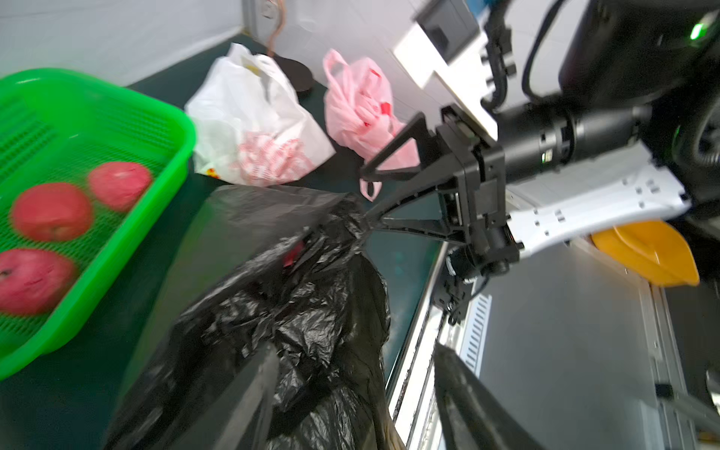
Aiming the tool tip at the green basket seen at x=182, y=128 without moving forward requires 0.271 meters left and 0.027 meters up.
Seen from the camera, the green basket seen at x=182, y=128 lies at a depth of 0.393 meters.
